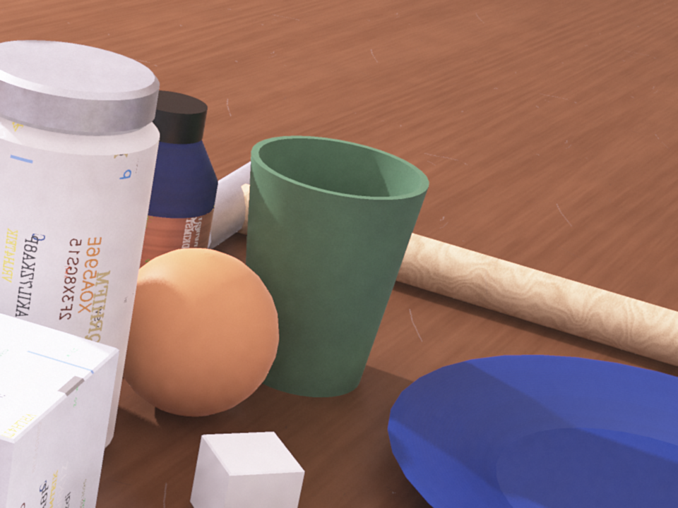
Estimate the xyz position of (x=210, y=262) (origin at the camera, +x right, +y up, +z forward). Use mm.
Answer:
(-48, -3, 632)

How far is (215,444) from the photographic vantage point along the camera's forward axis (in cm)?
57.6

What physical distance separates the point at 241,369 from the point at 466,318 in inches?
7.91

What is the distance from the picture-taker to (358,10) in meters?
1.39

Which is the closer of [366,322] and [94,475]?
[94,475]

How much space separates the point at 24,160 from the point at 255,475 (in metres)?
0.13

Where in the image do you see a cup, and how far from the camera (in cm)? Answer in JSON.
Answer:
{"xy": [328, 252], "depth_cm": 65.8}

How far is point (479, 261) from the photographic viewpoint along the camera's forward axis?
80.7 cm

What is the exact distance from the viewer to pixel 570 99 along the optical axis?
4.071ft

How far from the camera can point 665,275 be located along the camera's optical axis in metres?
0.91

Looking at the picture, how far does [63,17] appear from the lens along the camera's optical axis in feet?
3.90

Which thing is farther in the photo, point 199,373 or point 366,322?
point 366,322

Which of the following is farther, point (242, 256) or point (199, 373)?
point (242, 256)

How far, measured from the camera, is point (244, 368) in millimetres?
626

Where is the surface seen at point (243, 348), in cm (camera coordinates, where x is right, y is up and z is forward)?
(-3.6, -3.5, 62.3)

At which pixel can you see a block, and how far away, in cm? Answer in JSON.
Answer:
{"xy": [246, 473], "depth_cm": 56.2}

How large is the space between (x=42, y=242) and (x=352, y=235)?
146 mm

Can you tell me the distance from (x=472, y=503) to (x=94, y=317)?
6.00 inches

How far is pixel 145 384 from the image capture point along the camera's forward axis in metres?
0.63
